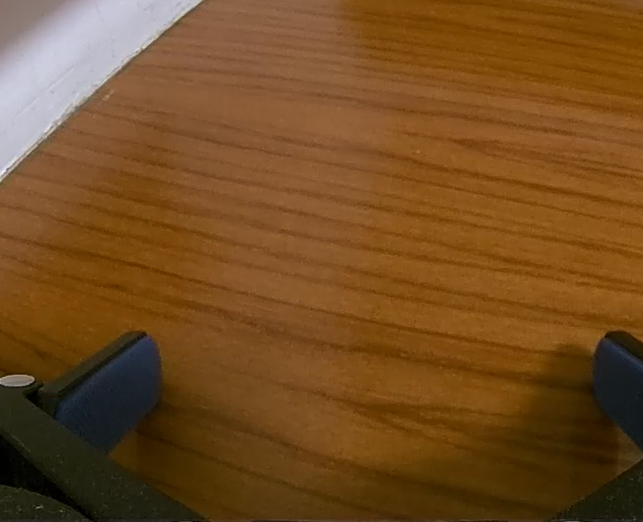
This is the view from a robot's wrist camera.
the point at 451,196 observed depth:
22.5 centimetres
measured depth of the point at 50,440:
8.5 centimetres
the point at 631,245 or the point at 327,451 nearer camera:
The point at 327,451
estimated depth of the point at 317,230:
21.7 centimetres
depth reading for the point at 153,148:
24.7 centimetres
